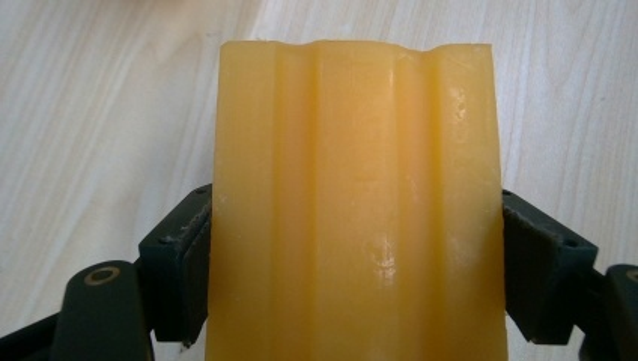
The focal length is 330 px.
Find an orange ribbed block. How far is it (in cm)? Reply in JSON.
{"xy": [357, 276], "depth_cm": 7.1}
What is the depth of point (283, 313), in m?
0.071
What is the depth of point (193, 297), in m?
0.070
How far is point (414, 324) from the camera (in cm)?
7.1
